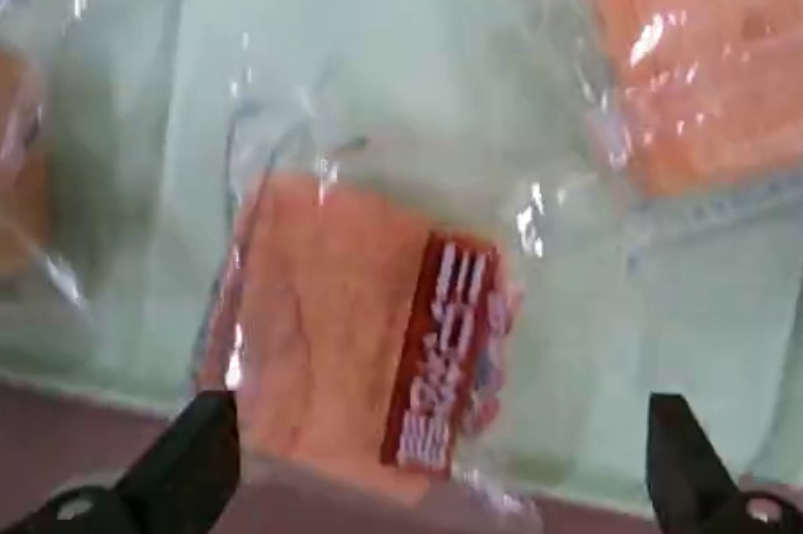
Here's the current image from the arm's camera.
Distance from the fingertips to the red label at <447, 337>: 2.2 centimeters.
